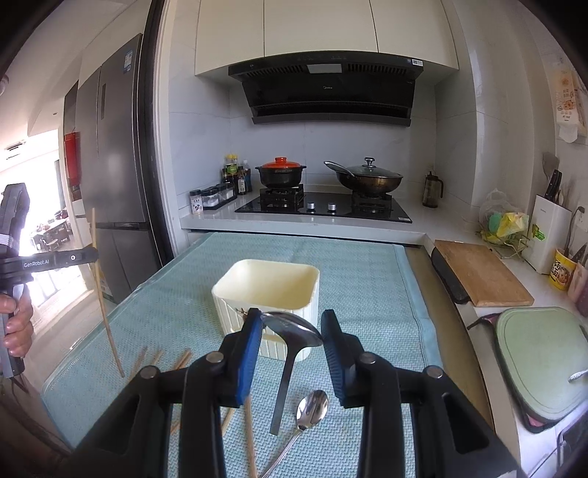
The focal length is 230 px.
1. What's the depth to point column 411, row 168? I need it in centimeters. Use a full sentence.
From where the picture was taken, point column 411, row 168 is about 110.4 cm away.
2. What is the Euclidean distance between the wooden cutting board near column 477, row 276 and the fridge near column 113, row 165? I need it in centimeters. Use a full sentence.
Between the wooden cutting board near column 477, row 276 and the fridge near column 113, row 165, the distance is 156.1 cm.
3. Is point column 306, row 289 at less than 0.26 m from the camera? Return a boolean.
false
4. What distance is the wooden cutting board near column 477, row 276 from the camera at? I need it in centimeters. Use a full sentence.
The camera is separated from the wooden cutting board near column 477, row 276 by 40.7 cm.
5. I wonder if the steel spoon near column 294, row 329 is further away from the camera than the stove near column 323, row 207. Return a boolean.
false
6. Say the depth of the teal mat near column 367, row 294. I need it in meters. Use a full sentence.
Looking through the camera, the teal mat near column 367, row 294 is about 0.525 m away.
